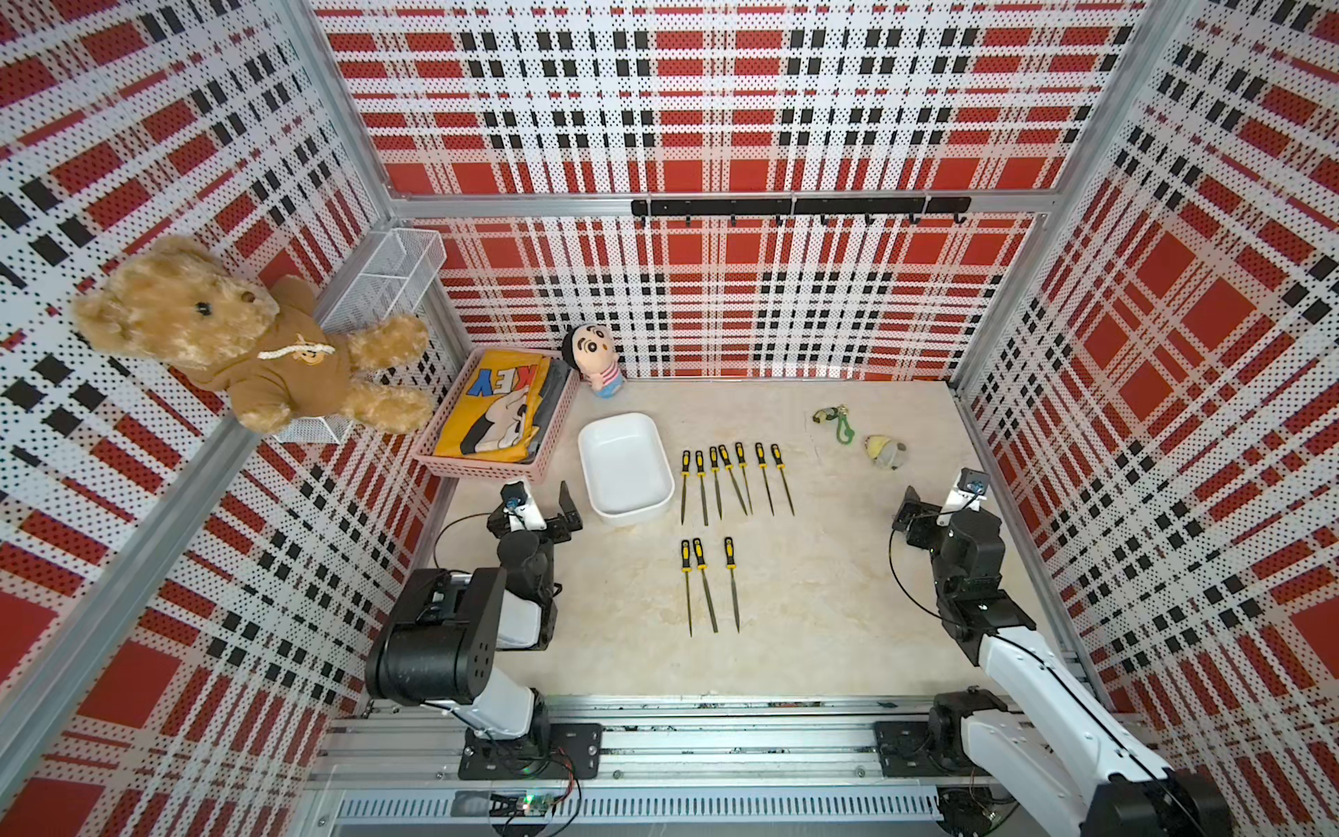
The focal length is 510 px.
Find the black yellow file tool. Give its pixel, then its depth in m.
(686, 460), 1.081 m
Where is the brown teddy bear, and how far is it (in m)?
(278, 363), 0.559 m
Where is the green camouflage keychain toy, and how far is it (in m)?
(835, 413), 1.157 m
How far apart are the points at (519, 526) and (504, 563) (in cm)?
12.9
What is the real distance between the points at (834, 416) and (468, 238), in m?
0.840
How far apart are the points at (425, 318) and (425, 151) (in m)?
0.339
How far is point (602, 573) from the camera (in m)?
0.935
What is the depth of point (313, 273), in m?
0.756
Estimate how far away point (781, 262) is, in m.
1.044
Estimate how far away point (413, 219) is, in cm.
93.0
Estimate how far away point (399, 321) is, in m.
0.676
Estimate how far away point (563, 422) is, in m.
1.145
